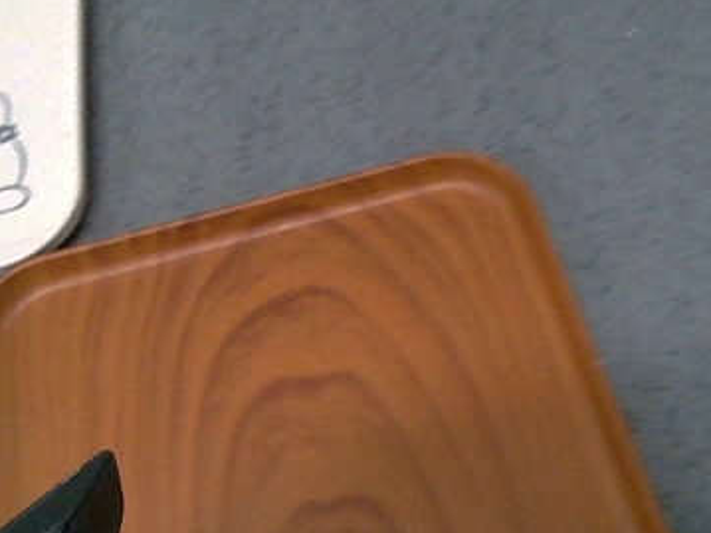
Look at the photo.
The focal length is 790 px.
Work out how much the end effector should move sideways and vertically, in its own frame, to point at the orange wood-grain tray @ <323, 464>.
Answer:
21 mm to the left; 109 mm down
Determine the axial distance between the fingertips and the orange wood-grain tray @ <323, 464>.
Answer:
121 mm
